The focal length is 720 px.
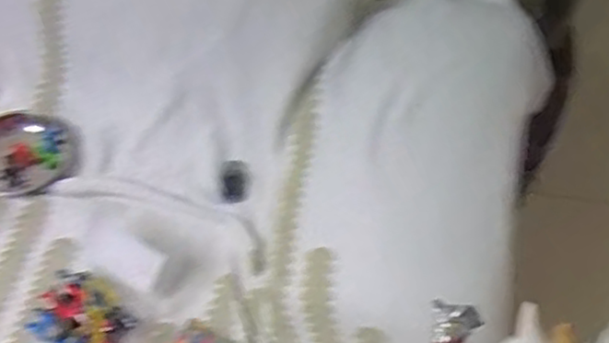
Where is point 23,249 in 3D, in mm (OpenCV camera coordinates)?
(-466, 130, 1164)

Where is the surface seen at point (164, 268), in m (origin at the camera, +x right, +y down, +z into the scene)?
(-0.221, 0.154, 1.116)

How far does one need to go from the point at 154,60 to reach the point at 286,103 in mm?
248

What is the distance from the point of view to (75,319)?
103.4 centimetres

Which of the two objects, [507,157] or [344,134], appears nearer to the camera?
[507,157]

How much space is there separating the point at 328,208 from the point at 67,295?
41.9 centimetres

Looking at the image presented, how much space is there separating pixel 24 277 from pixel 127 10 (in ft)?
1.57

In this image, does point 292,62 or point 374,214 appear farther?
point 292,62

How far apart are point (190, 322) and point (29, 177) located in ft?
1.29

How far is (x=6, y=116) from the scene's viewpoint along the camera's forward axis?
1272mm

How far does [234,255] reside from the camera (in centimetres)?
118.4

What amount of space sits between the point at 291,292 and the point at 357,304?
100 millimetres

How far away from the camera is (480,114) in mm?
1051

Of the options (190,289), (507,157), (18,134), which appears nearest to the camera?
(507,157)

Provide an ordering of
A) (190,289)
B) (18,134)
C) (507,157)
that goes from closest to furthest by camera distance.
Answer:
(507,157) → (190,289) → (18,134)

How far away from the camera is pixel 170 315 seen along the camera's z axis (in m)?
1.11

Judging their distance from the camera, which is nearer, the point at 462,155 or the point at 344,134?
the point at 462,155

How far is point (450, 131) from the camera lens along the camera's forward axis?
1056 mm

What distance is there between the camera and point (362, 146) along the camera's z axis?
1106mm

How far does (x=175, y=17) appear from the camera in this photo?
1.22 meters

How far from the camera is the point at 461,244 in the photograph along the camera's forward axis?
0.98 metres

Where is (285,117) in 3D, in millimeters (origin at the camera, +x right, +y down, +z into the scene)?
(-33, -93, 1224)

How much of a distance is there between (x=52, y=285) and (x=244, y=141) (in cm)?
40.2
